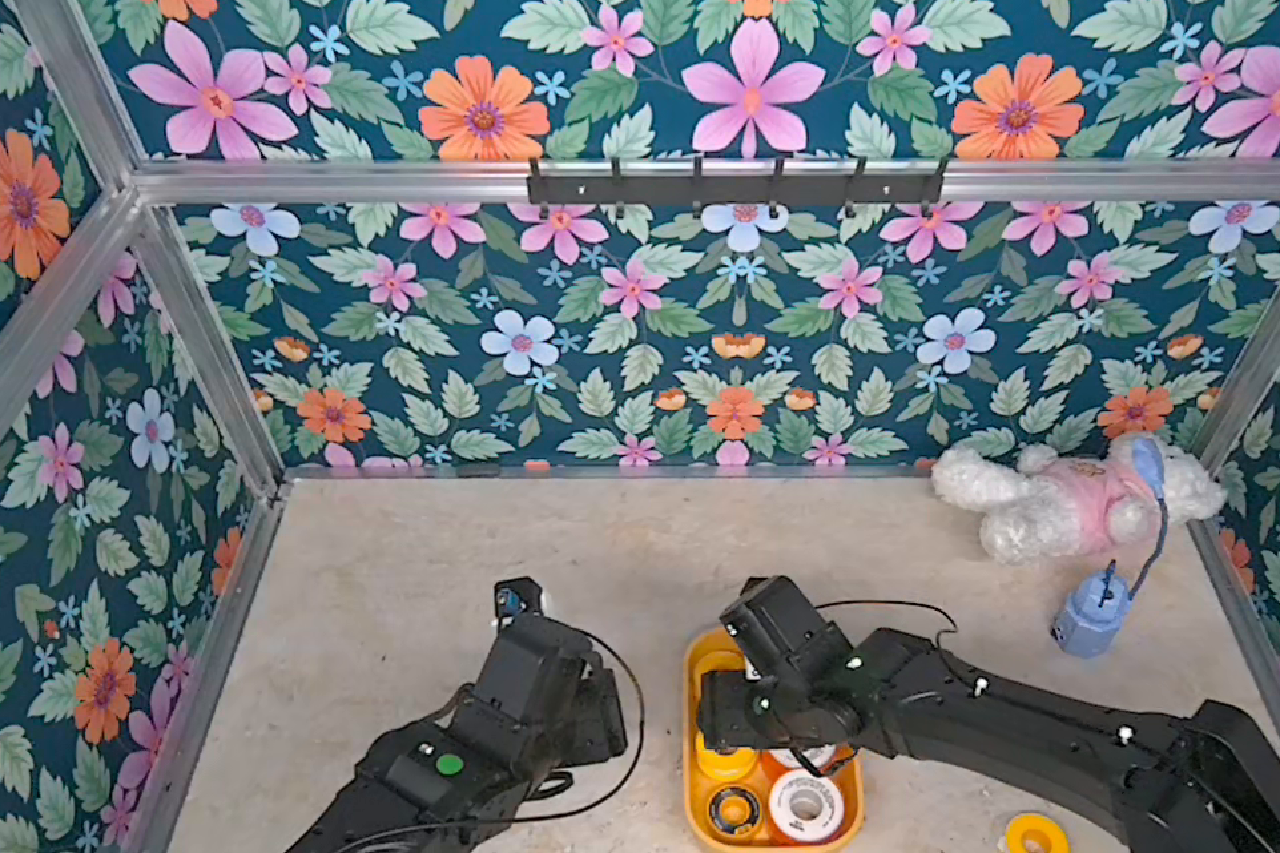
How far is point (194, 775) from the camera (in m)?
0.976
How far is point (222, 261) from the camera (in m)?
1.033
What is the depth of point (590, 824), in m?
0.932
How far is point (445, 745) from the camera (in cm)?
59.0
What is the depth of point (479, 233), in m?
1.009
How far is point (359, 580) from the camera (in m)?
1.125
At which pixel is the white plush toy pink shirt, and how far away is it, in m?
(1037, 506), 1.057 m
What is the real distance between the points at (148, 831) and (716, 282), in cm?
81.9
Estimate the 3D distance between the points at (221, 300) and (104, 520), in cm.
28.0
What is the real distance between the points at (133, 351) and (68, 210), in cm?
15.1
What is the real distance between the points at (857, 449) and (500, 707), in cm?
74.8
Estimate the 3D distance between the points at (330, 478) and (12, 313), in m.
0.469
